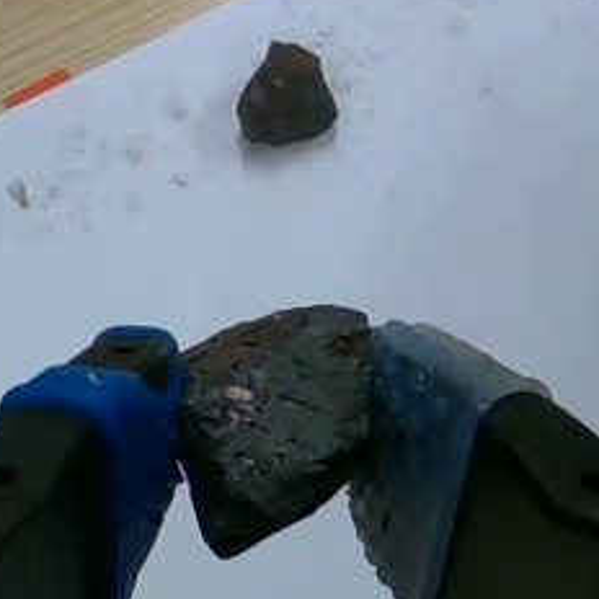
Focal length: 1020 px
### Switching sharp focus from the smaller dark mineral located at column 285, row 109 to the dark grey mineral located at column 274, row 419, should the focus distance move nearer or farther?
Nearer

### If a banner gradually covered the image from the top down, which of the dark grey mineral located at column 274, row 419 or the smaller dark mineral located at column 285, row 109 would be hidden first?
The smaller dark mineral

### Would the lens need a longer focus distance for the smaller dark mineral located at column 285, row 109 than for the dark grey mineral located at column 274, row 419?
Yes

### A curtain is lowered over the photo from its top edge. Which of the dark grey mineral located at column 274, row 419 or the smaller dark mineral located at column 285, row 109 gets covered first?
The smaller dark mineral

